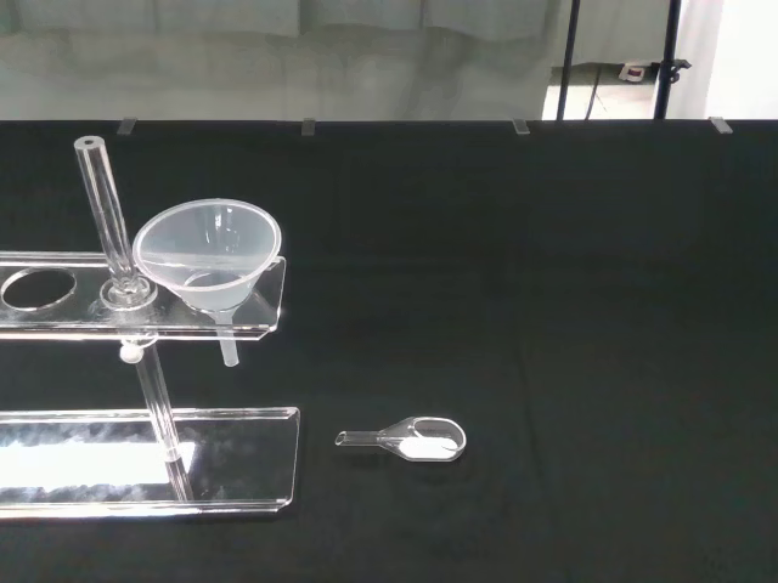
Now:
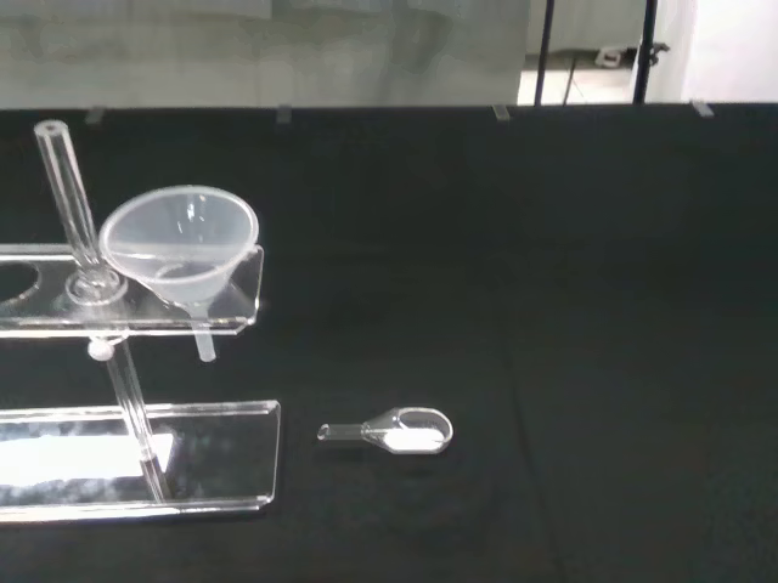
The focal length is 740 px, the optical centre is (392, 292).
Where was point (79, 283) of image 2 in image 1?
[112, 289]
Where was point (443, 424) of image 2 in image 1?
[456, 433]
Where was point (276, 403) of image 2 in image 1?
[296, 409]
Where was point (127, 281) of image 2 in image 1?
[157, 288]
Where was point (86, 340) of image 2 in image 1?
[118, 344]
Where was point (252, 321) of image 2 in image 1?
[274, 328]
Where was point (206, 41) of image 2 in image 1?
[234, 57]
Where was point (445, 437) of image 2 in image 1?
[458, 446]
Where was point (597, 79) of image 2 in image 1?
[621, 93]
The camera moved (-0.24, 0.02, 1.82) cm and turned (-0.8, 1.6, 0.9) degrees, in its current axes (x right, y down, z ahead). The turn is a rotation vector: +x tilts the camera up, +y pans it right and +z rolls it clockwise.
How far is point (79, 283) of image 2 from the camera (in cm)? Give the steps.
In image 1: (112, 289)
Lens distortion: small
With the camera's turn undone = (112, 289) rotated by (0.8, -1.6, -0.9) degrees = (88, 283)
Parallax in x = 88 − 79 = 9 px, too small to triangulate
Estimated depth ≈ 45.7 cm
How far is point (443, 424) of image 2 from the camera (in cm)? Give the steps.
In image 1: (456, 433)
Lens distortion: small
With the camera's turn undone = (456, 433) rotated by (0.8, -1.6, -0.9) degrees = (437, 421)
Parallax in x = 437 − 443 = -6 px, too small to triangulate
Estimated depth ≈ 59.1 cm
